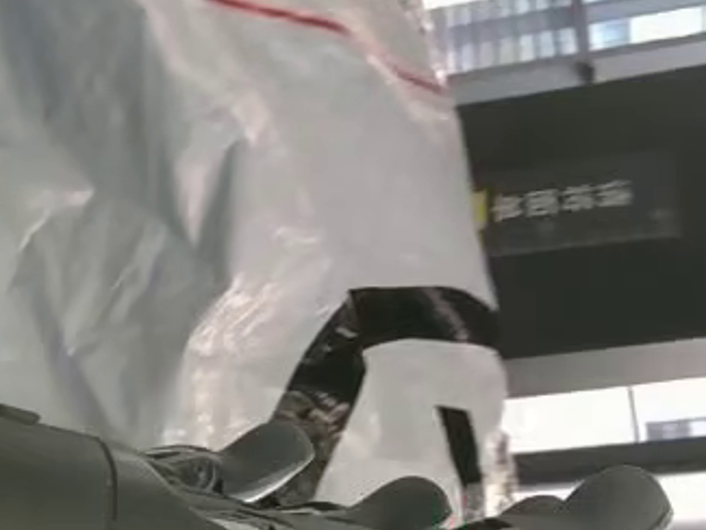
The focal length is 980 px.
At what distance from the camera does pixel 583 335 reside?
39.4 cm

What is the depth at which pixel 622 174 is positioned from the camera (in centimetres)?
42.1

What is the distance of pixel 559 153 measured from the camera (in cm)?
44.0

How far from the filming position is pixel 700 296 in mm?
381

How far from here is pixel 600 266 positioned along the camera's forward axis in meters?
0.405

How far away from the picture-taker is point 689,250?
392mm
